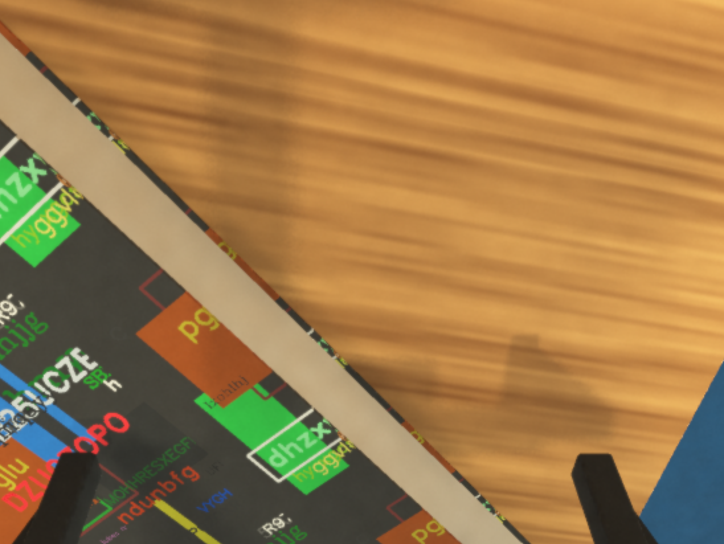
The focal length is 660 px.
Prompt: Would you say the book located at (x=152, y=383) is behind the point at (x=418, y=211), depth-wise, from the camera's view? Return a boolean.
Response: false

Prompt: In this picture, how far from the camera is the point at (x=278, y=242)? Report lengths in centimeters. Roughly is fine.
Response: 15 centimeters

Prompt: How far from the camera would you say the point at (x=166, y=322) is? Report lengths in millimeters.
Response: 123 millimeters

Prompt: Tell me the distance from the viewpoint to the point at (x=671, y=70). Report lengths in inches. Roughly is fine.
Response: 6 inches

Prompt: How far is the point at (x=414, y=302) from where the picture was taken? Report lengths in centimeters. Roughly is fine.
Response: 16 centimeters

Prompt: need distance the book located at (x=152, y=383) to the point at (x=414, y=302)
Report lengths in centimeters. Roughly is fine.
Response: 7 centimeters

